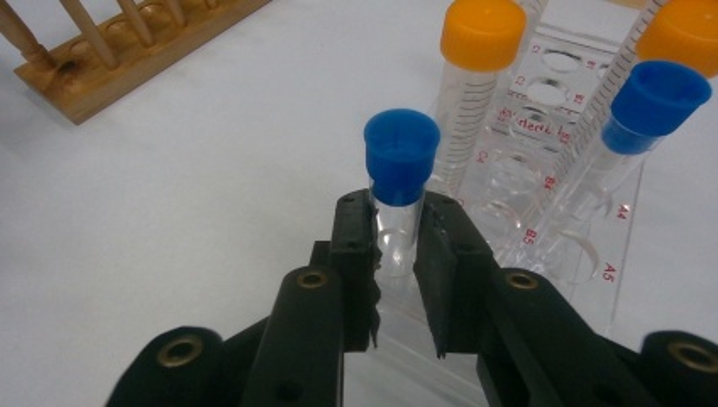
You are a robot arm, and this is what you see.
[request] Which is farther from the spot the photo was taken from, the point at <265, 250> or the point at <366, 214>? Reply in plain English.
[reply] The more distant is the point at <265, 250>.
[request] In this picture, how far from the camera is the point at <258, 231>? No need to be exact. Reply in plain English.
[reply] Depth: 8 inches.
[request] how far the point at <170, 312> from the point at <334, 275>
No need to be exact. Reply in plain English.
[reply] Around 6 inches, point to point.
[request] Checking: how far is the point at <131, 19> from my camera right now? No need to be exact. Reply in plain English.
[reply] 10 inches, roughly.
